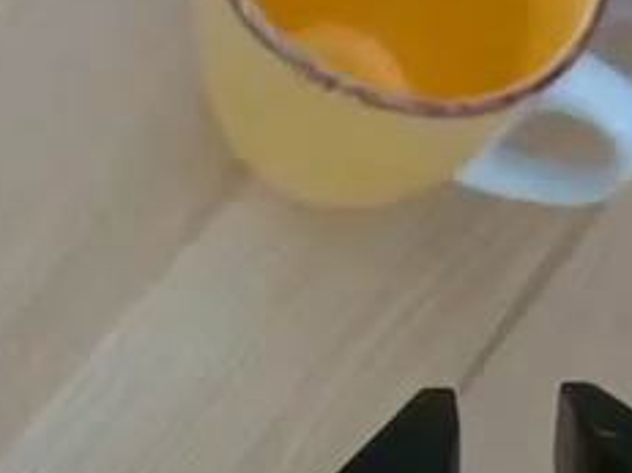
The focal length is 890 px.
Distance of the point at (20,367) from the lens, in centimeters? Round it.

24

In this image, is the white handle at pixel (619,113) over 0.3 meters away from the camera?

no

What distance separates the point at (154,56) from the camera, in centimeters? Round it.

27

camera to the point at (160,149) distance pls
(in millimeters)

262

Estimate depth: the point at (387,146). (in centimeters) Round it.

18

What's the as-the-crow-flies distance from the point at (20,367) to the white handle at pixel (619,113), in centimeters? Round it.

16

